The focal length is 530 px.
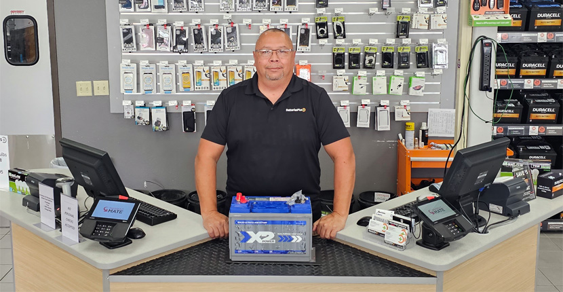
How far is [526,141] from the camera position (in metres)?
5.32

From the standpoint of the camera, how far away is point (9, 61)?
5176mm

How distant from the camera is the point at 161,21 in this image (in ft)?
15.6

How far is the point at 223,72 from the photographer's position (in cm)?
481

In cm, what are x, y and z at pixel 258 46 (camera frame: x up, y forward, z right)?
(55, 295, -13)

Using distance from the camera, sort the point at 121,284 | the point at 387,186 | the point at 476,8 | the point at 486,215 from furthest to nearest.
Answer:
the point at 387,186, the point at 476,8, the point at 486,215, the point at 121,284

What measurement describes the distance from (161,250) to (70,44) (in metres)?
3.15

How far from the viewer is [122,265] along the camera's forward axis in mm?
2336

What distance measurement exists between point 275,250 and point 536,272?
5.24ft

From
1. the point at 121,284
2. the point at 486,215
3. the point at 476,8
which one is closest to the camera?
the point at 121,284

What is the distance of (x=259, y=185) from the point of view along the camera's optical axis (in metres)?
3.06

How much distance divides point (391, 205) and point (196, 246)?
1.17 metres

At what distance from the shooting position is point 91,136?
503cm

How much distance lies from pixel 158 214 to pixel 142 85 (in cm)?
233

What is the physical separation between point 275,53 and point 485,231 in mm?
1421

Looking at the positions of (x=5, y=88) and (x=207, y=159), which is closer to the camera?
(x=207, y=159)

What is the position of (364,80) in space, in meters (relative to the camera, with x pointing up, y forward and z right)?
(0.60, 4.83, 0.76)

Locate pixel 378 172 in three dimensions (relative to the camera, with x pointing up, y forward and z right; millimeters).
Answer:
(-257, 5078, 935)

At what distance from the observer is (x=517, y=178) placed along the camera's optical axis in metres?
3.00

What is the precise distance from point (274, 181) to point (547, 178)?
1.63 meters

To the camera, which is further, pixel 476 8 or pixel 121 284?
pixel 476 8

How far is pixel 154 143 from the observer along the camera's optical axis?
16.5ft

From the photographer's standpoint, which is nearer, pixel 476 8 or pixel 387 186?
pixel 476 8
